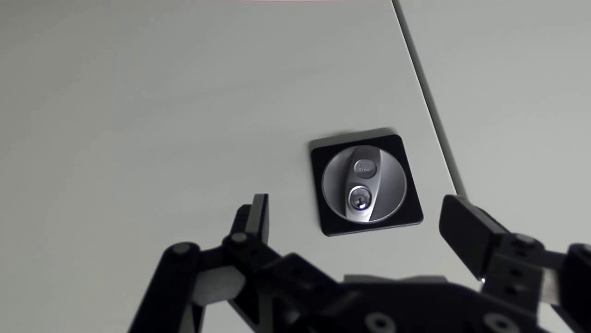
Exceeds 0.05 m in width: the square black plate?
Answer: yes
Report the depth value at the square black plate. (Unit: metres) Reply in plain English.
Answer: Depth: 0.278 m.
